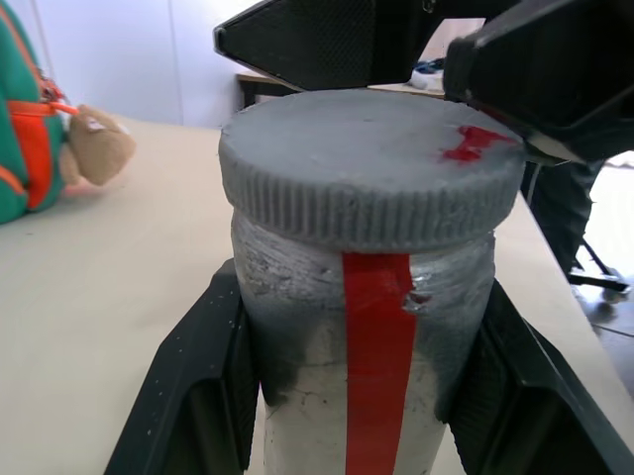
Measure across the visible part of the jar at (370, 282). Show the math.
Real size ≈ 4.2 cm
Edges: (240, 282), (491, 282)
Size in the image = 491 - 240 = 251 px
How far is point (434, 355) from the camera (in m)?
0.06
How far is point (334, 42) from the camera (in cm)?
11.8
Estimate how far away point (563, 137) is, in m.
0.07
